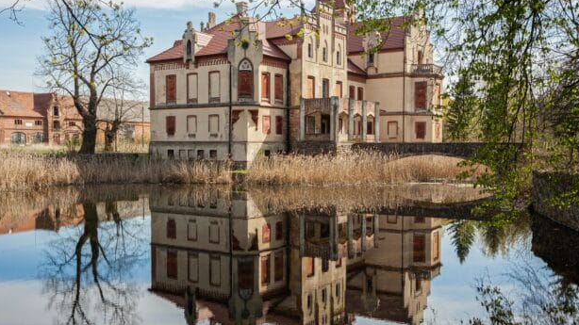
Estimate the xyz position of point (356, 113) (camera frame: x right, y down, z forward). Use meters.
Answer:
(4.53, -3.29, 38.02)

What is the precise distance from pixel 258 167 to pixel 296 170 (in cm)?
245

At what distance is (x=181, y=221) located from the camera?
1922 cm

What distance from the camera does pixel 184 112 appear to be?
38.1 m

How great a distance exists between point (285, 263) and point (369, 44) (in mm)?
33462

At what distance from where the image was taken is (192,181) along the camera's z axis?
3145 centimetres

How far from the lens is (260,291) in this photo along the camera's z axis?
11.0 meters

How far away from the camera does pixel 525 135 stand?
8.42m

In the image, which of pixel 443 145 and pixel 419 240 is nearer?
pixel 419 240

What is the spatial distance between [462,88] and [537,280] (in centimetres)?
493

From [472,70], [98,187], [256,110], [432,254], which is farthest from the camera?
[256,110]

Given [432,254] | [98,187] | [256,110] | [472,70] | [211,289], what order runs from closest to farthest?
[472,70] < [211,289] < [432,254] < [98,187] < [256,110]

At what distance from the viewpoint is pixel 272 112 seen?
3667 cm

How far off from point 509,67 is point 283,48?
30.8 m

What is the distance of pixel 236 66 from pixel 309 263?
79.4ft

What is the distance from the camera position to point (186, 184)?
3127cm

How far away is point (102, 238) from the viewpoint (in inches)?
648

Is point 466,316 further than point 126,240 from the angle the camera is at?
No

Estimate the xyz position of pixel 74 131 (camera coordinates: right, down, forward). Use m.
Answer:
(-23.94, -3.46, 63.59)

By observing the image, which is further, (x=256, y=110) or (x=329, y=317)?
(x=256, y=110)

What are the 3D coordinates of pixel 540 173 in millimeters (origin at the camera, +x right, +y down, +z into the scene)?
(8505, 383, 19055)

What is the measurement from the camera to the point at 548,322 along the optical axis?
8425mm

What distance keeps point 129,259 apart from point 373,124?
29.0 meters
